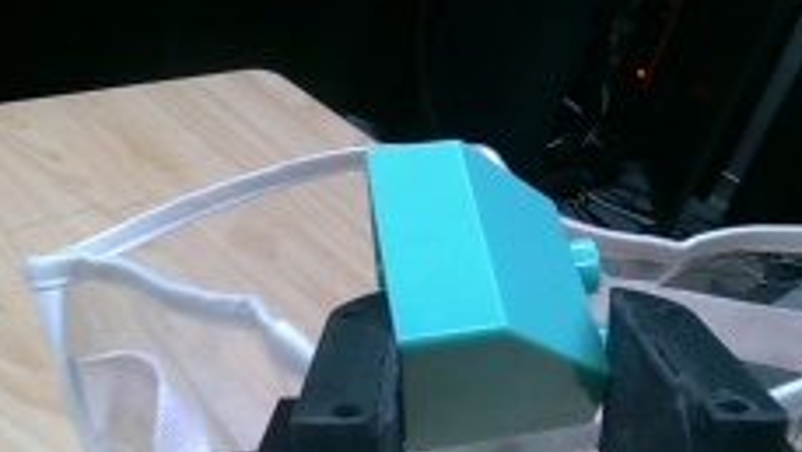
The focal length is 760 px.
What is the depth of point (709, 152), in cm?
173.7
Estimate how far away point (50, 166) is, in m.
0.52
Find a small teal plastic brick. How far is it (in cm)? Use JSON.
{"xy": [485, 275], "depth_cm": 9.5}
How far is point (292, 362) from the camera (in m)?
0.18
